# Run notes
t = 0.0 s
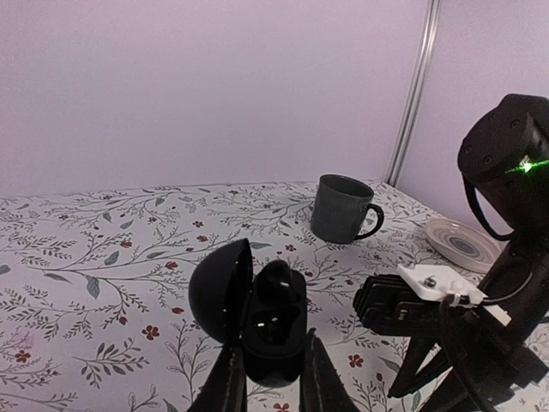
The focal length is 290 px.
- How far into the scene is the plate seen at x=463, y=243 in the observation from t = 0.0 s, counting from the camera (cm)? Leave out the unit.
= 52
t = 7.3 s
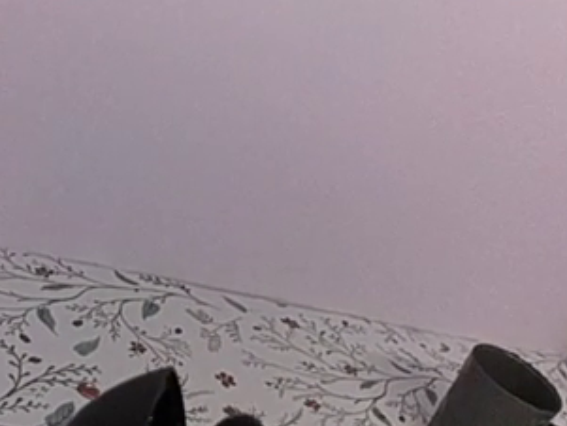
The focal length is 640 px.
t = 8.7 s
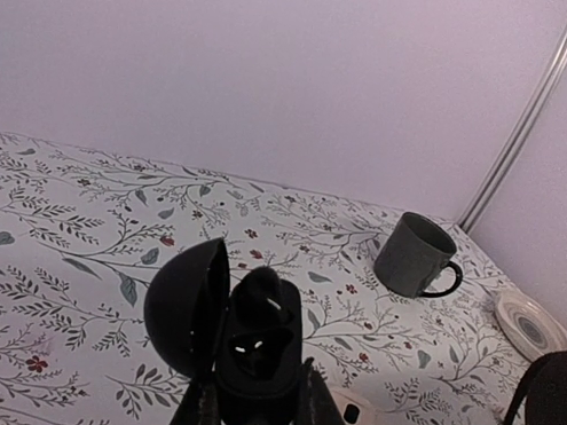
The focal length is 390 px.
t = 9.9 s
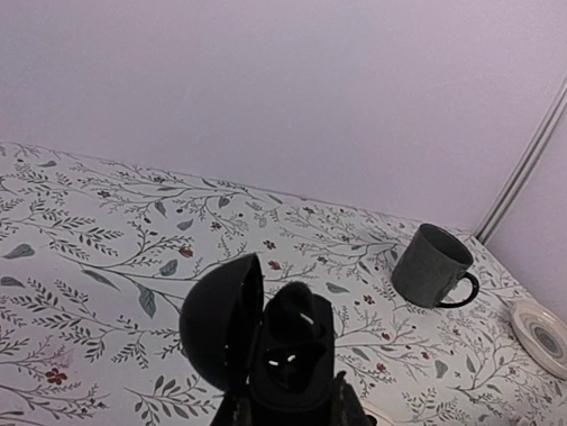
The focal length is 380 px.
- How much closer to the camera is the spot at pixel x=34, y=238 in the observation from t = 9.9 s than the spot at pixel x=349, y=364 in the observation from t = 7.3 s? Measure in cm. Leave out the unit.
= 27
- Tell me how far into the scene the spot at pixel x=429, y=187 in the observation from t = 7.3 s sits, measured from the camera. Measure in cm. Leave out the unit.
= 65
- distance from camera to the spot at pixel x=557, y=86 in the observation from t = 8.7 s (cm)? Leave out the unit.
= 72
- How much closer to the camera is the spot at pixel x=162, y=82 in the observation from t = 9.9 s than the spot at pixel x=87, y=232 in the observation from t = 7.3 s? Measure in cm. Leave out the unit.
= 8
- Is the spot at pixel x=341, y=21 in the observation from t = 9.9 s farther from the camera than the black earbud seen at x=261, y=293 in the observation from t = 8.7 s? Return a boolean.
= True
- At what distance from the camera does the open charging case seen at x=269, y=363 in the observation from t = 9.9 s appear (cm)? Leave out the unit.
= 9
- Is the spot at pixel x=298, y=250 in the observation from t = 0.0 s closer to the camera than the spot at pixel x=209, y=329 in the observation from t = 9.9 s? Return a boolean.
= False
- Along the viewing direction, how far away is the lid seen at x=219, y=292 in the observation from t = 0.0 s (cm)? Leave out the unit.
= 8
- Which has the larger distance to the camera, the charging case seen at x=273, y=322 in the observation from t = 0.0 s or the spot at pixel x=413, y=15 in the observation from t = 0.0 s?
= spot at pixel x=413, y=15 in the observation from t = 0.0 s
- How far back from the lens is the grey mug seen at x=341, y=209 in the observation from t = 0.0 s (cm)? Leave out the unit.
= 42
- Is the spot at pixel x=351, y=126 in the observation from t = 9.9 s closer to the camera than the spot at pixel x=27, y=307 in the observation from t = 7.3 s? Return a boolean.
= False
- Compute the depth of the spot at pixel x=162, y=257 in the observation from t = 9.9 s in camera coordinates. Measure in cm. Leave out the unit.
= 38
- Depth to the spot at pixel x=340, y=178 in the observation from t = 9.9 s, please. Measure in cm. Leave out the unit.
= 64
